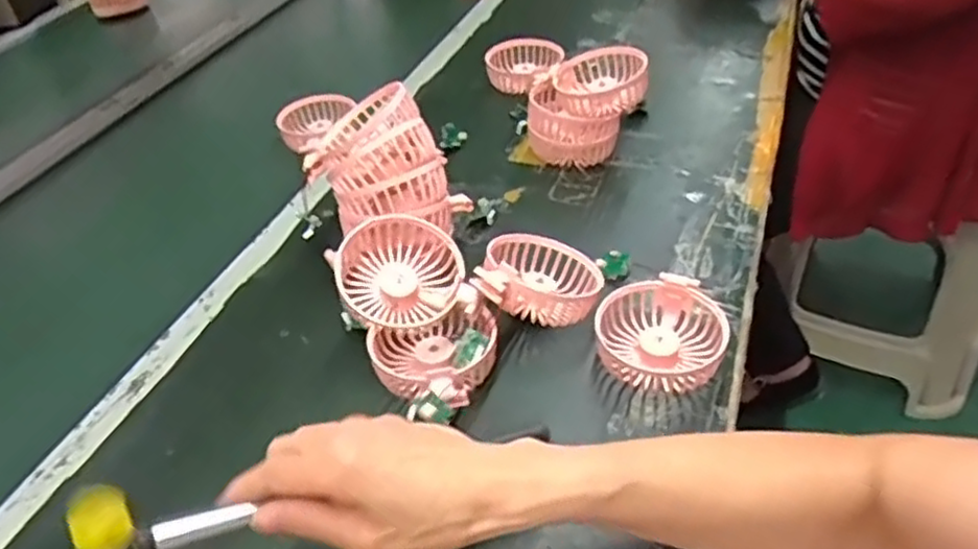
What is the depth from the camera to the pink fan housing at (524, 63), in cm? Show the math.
Edge pixels: (483, 58), (564, 58)
True span across the line of sight ≈ 9.7 cm
Span in pixels = 564 − 483 = 81 px
Focal length ≈ 730 px
Depth = focal length × true span ÷ span in pixels = 730 × 9.7 ÷ 81 = 87.4 cm
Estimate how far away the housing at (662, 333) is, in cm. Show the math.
Edge pixels: (594, 331), (731, 331)
True span across the line of sight ≈ 9.8 cm
Span in pixels = 731 − 594 = 137 px
Depth = focal length × true span ÷ span in pixels = 730 × 9.8 ÷ 137 = 52.2 cm
